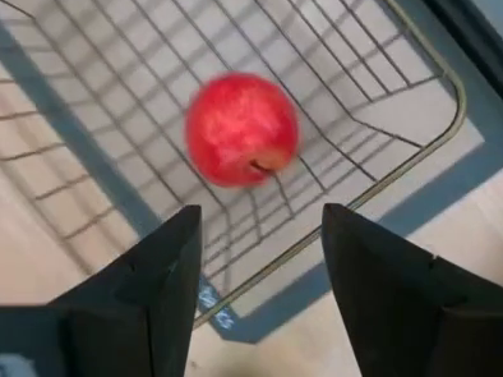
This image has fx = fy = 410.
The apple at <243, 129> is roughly 8 centimeters across.
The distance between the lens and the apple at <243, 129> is 27 centimeters.
